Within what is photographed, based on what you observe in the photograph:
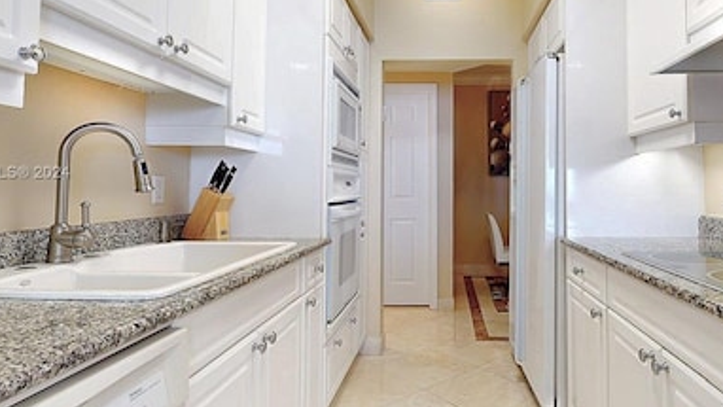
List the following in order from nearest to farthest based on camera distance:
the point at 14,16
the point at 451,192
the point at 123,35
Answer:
the point at 14,16 < the point at 123,35 < the point at 451,192

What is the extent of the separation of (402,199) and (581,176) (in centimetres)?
242

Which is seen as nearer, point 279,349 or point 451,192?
point 279,349

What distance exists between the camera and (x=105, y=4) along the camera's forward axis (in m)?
1.26

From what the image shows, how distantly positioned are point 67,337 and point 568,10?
2272mm

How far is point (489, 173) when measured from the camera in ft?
20.3

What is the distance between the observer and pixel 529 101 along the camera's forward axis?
8.08ft

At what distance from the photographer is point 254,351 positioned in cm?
145

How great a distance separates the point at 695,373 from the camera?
102 cm

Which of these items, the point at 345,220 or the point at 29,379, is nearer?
the point at 29,379

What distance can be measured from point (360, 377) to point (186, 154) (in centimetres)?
158

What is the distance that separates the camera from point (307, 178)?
7.53 ft

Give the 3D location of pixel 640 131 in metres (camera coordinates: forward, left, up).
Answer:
(1.97, -1.25, 0.32)

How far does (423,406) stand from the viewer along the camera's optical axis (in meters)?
2.48

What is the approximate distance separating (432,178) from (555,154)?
224 centimetres

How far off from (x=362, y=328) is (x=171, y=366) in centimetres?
223

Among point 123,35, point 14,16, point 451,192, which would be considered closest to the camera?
point 14,16

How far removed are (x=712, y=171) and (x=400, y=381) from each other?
1.96 m

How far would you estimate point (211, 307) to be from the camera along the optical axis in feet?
3.95

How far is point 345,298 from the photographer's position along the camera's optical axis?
2610mm

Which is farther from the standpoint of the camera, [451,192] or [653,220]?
[451,192]

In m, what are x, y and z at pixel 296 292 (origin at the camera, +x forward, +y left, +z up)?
(1.85, 0.22, -0.32)

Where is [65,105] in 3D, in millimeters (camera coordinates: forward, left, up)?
(1611, 882, 308)
